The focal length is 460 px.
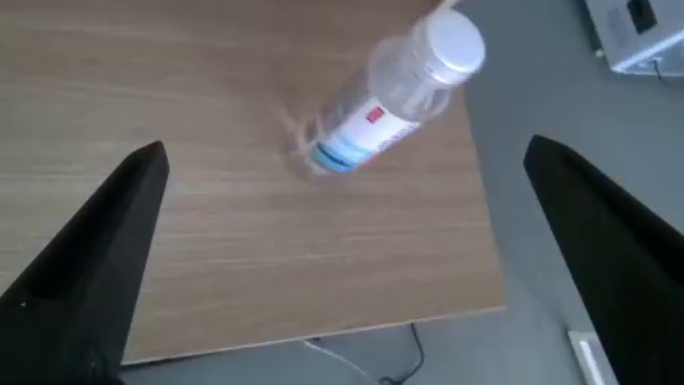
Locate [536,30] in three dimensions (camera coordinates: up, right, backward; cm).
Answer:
(64.4, 76.2, -182.4)

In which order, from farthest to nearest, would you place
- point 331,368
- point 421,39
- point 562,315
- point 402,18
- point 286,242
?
point 562,315 → point 331,368 → point 402,18 → point 286,242 → point 421,39

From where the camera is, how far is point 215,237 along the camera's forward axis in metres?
0.362

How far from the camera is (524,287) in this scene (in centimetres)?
142.3

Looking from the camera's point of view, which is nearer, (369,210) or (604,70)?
(369,210)

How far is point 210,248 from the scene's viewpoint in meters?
0.358

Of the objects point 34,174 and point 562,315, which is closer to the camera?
point 34,174

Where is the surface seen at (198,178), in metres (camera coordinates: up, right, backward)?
(0.012, -0.119, -0.368)

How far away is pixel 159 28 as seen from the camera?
0.387 metres

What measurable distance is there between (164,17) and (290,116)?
0.145 m

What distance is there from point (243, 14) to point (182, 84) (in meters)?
0.103

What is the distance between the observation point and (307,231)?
40.1cm

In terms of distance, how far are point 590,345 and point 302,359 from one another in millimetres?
919

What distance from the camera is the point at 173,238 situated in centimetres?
34.6

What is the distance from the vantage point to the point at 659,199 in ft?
6.075

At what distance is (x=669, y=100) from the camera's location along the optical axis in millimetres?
2093

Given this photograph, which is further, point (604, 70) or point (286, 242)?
point (604, 70)

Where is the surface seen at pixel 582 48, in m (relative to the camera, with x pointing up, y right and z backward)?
(0.599, 0.989, -1.924)

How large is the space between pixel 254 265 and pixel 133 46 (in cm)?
21.3

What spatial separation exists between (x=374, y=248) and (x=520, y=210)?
1206 millimetres

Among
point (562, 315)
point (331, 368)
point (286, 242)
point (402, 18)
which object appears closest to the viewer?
point (286, 242)

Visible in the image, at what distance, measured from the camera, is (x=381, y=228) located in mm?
438

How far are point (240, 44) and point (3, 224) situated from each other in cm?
24.9
